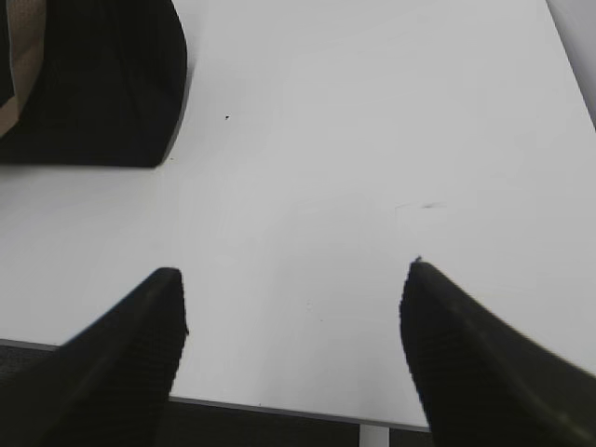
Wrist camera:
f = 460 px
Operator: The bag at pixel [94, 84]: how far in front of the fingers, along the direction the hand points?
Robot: Around 0.274 metres.
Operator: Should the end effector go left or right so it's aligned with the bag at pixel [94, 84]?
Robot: Left.
